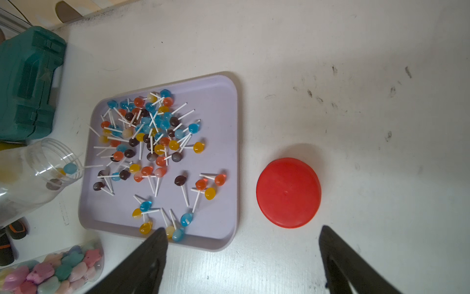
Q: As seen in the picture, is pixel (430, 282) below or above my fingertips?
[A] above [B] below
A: [B] below
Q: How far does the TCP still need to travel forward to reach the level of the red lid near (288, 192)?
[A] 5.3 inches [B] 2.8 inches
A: [B] 2.8 inches
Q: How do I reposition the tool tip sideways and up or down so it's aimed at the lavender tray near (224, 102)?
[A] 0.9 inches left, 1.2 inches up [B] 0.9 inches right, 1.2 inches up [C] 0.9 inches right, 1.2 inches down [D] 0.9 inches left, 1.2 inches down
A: [A] 0.9 inches left, 1.2 inches up
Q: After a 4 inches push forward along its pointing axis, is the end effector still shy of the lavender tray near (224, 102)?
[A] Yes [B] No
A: [A] Yes
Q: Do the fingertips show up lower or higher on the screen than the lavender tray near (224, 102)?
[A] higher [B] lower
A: [B] lower
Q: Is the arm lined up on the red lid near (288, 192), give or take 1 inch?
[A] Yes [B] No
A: [B] No
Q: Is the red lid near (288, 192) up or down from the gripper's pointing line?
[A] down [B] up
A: [A] down
